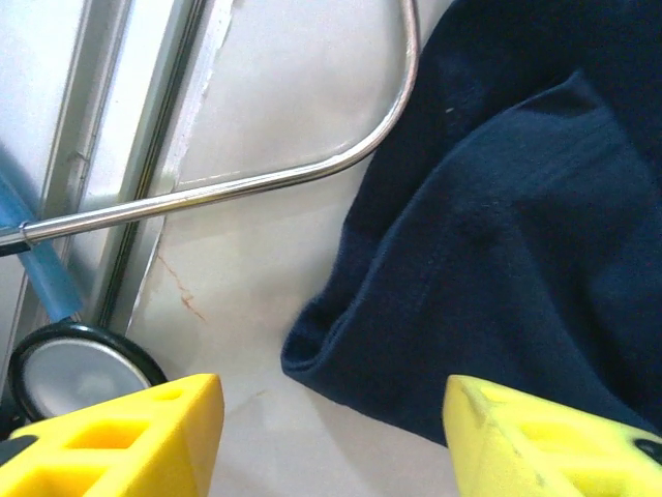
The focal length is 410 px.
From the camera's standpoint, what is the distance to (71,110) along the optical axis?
0.324 feet

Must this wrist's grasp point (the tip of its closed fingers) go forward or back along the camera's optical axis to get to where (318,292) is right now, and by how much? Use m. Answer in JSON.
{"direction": "forward", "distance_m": 0.029}

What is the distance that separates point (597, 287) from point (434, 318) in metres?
0.05

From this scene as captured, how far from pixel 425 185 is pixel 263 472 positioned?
4.50 inches

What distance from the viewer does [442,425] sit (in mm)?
139

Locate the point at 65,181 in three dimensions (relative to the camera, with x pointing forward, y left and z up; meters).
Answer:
(0.104, 0.068, 0.017)

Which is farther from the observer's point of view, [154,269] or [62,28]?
[154,269]

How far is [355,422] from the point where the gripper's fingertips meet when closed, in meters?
0.06

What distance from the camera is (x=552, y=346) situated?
0.420ft

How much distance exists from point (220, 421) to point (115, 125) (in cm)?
7.7

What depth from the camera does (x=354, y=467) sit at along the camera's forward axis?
148mm

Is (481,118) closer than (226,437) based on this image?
Yes

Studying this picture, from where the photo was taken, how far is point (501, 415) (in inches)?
2.79

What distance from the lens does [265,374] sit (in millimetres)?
131

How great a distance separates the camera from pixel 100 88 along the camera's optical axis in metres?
0.10

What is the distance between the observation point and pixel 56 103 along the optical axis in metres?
0.10

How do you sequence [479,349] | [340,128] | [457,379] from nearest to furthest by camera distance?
[457,379]
[340,128]
[479,349]

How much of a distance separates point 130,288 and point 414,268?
0.270 feet

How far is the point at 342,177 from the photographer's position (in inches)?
4.43

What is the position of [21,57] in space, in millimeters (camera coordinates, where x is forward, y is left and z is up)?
(94, 72, 45)

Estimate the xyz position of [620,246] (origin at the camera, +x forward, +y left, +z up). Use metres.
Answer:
(0.124, -0.090, 0.000)

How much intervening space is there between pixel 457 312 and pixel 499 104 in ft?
0.20

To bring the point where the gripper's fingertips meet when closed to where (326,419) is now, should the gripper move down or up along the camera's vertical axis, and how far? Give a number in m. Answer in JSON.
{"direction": "down", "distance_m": 0.025}

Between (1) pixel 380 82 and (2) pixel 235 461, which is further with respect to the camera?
(2) pixel 235 461

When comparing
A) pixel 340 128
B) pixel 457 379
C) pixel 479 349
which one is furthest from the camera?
pixel 479 349

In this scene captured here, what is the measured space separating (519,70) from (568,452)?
90 millimetres

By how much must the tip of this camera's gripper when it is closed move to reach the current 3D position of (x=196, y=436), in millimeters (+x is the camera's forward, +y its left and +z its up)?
(-16, 27, -3)
